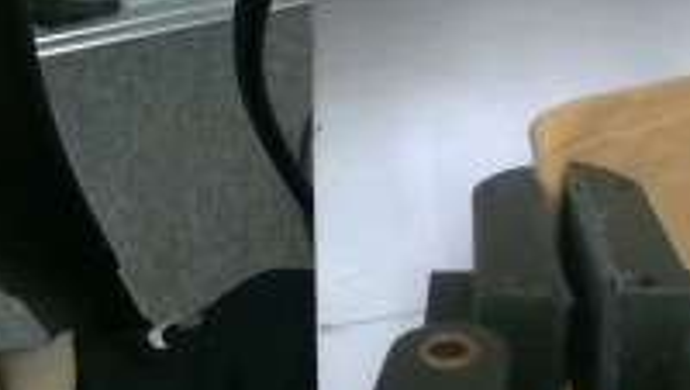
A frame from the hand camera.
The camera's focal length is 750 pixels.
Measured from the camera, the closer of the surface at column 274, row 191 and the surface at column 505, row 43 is the surface at column 505, row 43.
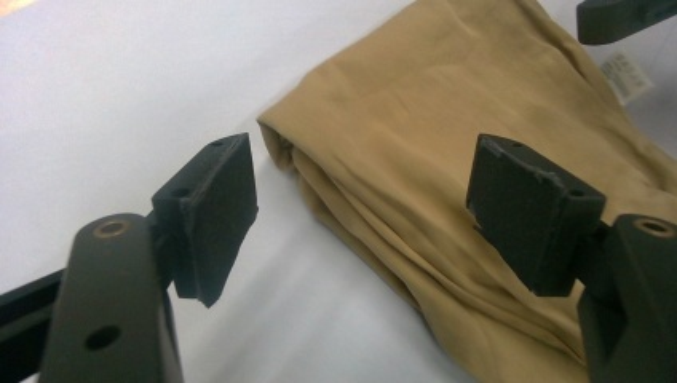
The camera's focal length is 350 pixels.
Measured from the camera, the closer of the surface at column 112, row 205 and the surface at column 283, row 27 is the surface at column 112, row 205.
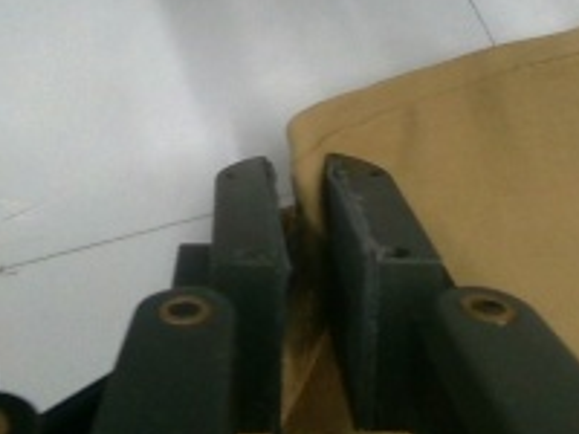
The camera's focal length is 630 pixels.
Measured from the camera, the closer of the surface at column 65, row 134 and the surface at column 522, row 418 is the surface at column 522, row 418.
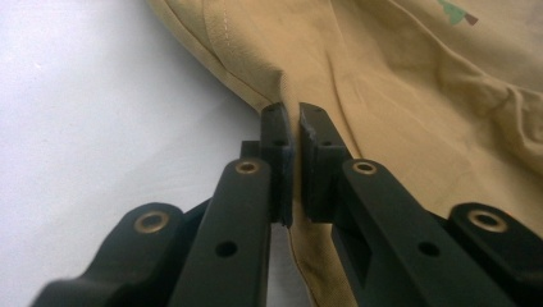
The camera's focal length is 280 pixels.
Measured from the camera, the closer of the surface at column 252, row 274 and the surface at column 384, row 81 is the surface at column 252, row 274.
